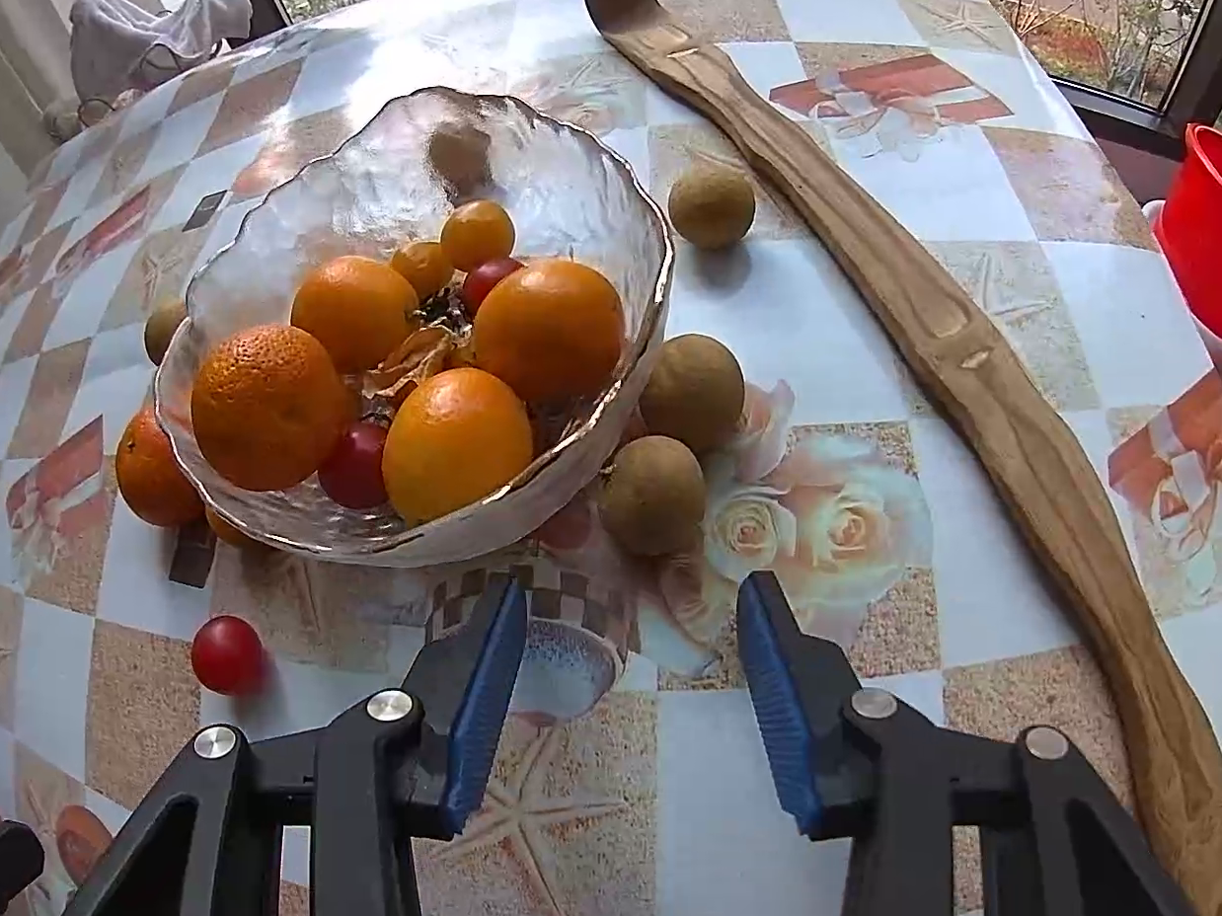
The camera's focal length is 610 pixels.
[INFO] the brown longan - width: 2.3 cm
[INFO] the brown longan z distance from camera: 12.4 cm
